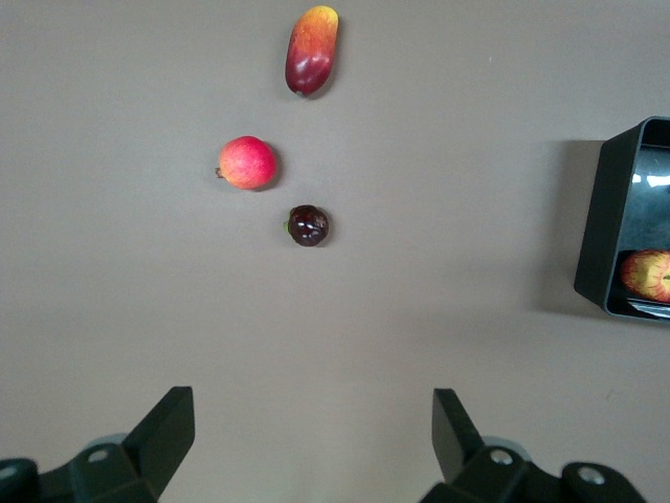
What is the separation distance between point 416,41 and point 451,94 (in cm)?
9.3

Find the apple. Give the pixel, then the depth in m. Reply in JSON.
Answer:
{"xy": [647, 275], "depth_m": 0.523}

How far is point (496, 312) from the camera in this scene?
61.3 cm

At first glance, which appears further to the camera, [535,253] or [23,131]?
[23,131]

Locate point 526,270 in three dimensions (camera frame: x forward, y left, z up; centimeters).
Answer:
(60.2, -28.0, -2.2)

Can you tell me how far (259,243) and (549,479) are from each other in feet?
1.870

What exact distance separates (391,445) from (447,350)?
7.21 inches

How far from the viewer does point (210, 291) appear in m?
0.656

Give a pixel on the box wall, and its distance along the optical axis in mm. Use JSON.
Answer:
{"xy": [607, 210], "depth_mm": 526}

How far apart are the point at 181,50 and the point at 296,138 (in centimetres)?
22.5

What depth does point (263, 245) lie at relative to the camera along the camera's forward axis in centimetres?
63.9

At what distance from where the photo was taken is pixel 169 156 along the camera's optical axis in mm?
639

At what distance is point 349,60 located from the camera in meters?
0.596

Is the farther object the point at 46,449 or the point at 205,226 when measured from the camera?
the point at 46,449

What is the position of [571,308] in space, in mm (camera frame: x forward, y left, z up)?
(601, -347, -78)

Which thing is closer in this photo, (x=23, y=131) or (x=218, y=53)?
(x=218, y=53)

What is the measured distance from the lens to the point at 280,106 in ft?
2.011

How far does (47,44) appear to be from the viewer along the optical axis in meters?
0.639

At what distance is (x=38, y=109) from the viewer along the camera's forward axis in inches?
25.68
